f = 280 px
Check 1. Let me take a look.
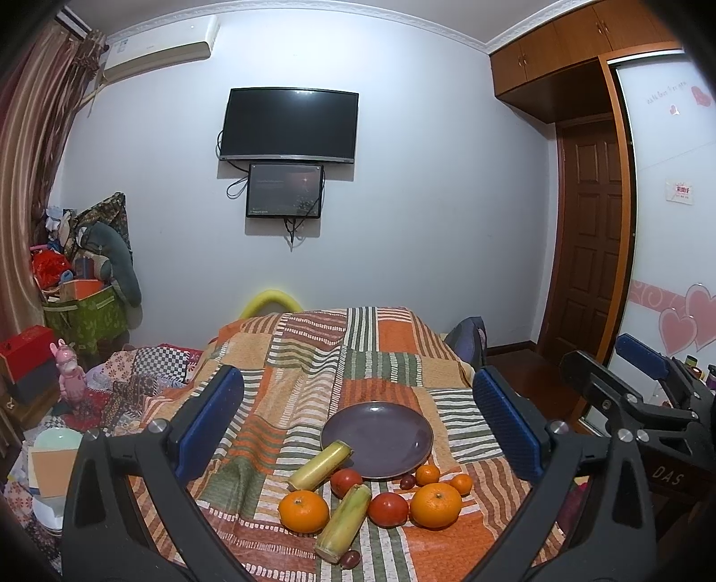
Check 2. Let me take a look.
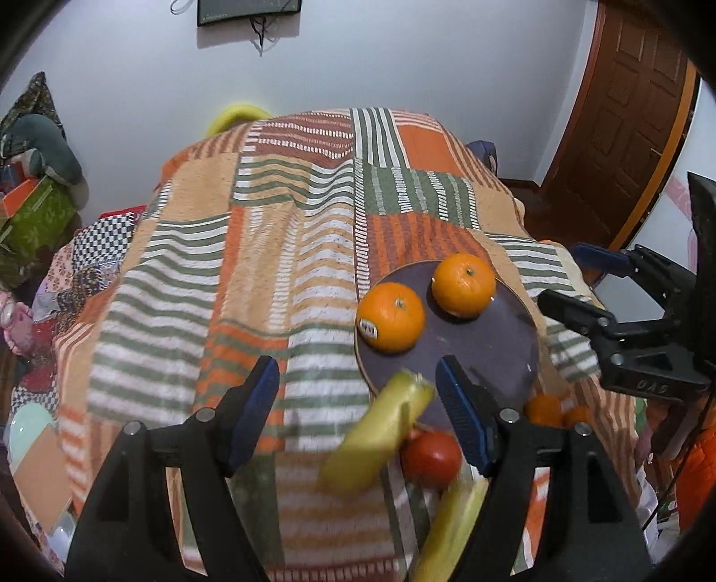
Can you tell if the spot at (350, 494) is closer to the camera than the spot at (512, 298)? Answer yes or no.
yes
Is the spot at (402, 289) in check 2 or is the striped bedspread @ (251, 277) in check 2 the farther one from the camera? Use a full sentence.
Of the spot at (402, 289) in check 2 and the striped bedspread @ (251, 277) in check 2, the one farther from the camera is the striped bedspread @ (251, 277) in check 2.
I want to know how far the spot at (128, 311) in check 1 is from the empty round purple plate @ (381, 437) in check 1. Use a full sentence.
The spot at (128, 311) in check 1 and the empty round purple plate @ (381, 437) in check 1 are 168 centimeters apart.
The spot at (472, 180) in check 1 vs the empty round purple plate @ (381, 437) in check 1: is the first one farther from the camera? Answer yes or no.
yes
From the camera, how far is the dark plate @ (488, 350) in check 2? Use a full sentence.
The distance from the camera to the dark plate @ (488, 350) in check 2 is 25 centimeters.
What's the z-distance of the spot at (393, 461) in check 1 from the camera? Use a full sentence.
By my estimate, the spot at (393, 461) in check 1 is 37 centimeters from the camera.
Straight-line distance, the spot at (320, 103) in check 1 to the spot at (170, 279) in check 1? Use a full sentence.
The real-world distance between the spot at (320, 103) in check 1 and the spot at (170, 279) in check 1 is approximately 128 centimeters.
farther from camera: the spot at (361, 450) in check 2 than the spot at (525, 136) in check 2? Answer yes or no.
no
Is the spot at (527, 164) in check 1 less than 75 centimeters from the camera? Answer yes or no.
no
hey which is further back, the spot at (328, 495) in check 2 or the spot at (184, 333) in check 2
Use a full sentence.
Between the spot at (184, 333) in check 2 and the spot at (328, 495) in check 2, the one that lies farther from the camera is the spot at (184, 333) in check 2.
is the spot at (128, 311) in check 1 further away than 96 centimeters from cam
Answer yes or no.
yes
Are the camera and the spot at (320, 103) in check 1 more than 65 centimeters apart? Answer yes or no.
yes
